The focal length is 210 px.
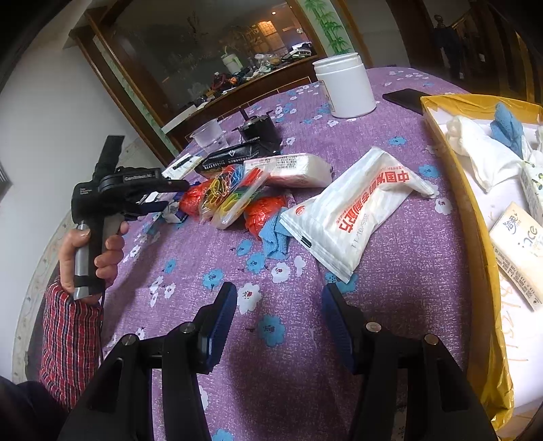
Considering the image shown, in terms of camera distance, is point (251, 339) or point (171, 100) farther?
point (171, 100)

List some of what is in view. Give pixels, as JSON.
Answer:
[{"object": "yellow-rimmed box", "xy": [475, 217]}]

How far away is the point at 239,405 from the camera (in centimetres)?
10.0

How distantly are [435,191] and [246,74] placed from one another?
1369 mm

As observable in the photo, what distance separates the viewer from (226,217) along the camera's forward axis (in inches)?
6.65

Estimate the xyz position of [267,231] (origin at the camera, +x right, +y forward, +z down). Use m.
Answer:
(-0.007, 0.167, -0.002)

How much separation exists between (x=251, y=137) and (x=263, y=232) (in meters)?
0.21

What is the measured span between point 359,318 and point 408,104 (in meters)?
0.35

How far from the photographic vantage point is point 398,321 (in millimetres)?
98

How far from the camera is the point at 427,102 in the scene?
0.17m

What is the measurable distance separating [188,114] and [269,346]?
1598 millimetres

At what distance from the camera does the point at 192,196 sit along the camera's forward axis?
0.27 metres

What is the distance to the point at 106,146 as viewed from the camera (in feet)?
0.63

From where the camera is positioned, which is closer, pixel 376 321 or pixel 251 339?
pixel 376 321

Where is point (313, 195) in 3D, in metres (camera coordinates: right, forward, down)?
(0.036, 0.200, -0.038)

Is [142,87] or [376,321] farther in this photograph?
[142,87]

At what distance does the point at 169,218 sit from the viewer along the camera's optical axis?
304mm

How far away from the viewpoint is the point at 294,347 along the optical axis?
0.380ft
